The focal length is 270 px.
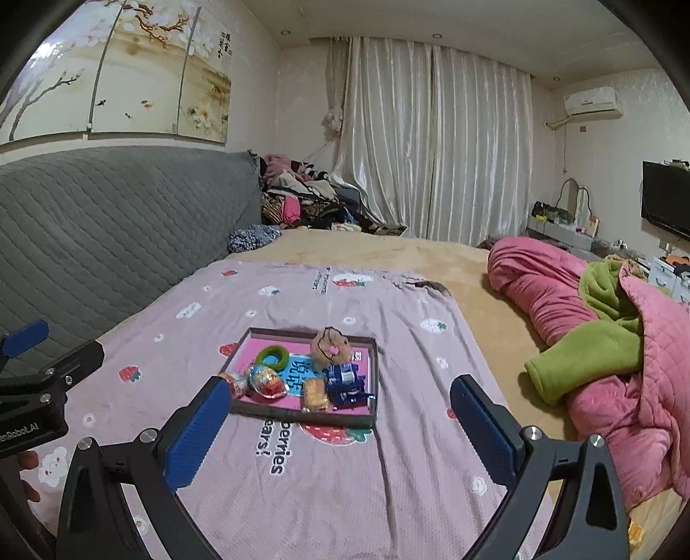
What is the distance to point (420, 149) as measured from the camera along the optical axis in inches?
90.23

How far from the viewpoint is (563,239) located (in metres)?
1.877

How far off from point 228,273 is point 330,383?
2.347ft

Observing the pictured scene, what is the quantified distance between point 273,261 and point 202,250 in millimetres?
356

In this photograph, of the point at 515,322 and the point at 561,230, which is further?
the point at 561,230

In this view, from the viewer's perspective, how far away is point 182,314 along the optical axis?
26.71 inches

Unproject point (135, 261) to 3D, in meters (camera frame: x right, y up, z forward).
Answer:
(-0.720, 0.138, 0.709)

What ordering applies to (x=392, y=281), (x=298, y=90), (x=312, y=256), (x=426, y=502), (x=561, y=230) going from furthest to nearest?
(x=298, y=90), (x=561, y=230), (x=312, y=256), (x=392, y=281), (x=426, y=502)

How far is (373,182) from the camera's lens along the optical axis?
2477 mm

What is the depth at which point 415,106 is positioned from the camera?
2.089m

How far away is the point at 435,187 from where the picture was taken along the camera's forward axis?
2.422 metres

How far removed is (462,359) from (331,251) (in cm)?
91.4

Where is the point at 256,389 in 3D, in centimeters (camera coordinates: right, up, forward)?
(-15.4, -15.8, 43.9)

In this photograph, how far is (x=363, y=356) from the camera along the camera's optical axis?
576mm

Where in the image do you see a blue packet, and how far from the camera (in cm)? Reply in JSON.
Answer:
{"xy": [345, 381], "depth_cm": 43.8}

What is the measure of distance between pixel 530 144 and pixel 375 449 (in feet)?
11.057

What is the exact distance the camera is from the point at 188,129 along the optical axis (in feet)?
3.586
